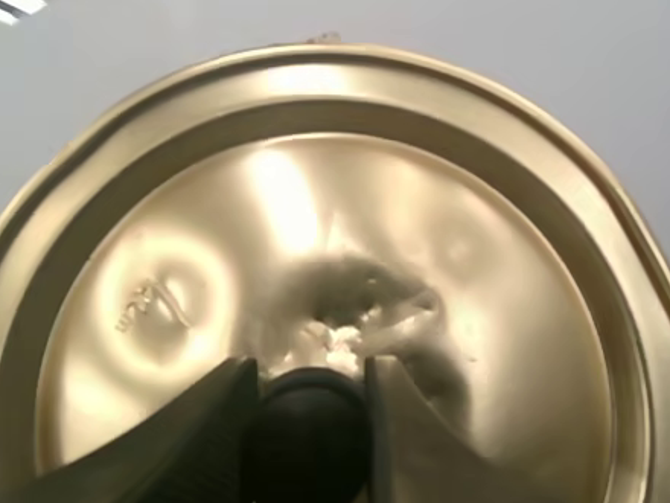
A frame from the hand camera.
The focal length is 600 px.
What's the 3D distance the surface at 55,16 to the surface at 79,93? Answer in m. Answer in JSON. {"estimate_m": 0.05}
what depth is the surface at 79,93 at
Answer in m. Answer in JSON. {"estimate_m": 0.36}
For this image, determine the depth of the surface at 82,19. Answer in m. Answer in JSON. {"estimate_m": 0.35}
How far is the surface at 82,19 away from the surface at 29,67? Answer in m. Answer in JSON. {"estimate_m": 0.04}
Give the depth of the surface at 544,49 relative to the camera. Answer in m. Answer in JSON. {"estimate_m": 0.38}
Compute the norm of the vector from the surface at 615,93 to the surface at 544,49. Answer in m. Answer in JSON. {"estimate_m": 0.06}
